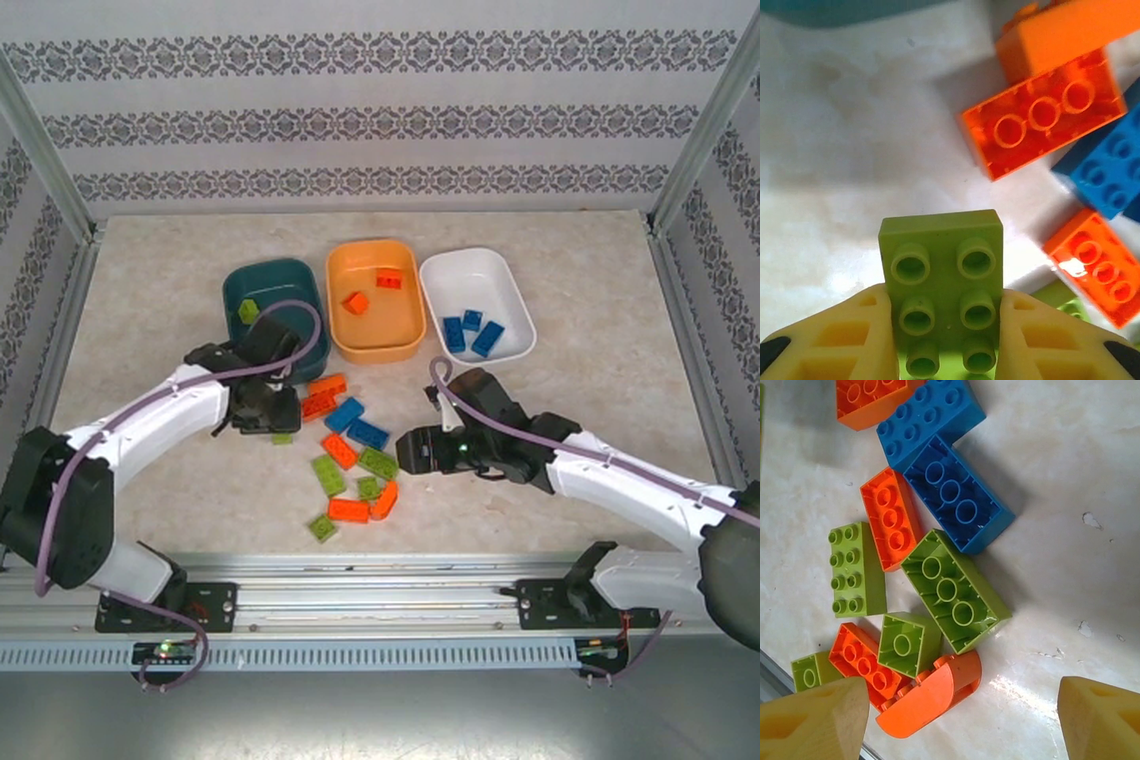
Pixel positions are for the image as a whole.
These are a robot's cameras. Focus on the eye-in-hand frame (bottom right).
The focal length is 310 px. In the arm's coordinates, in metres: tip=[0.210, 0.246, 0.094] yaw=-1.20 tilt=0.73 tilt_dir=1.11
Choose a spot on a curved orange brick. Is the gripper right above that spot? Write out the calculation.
Curved orange brick: at (933, 694)
Going straight down, the gripper lands at: (1043, 648)
Error right in the image ~ -0.049 m
Error up in the image ~ -0.023 m
Image right, in the arm's axes = (cos(yaw), sin(yaw)) = (cos(-1.20), sin(-1.20)) = (0.362, -0.932)
Image up, in the arm's axes = (-sin(yaw), cos(yaw)) = (0.932, 0.362)
Move = error right * image right + error up * image up = -0.049 * (0.362, -0.932) + (-0.023) * (0.932, 0.362) = (-0.039, 0.037) m
Target = tip + move = (0.210, 0.246) + (-0.039, 0.037) = (0.171, 0.283) m
Distance to move = sqrt((-0.039)**2 + 0.037**2) = 0.054 m
Lined up (within 0.02 m)? 0.054 >= 0.02, so no
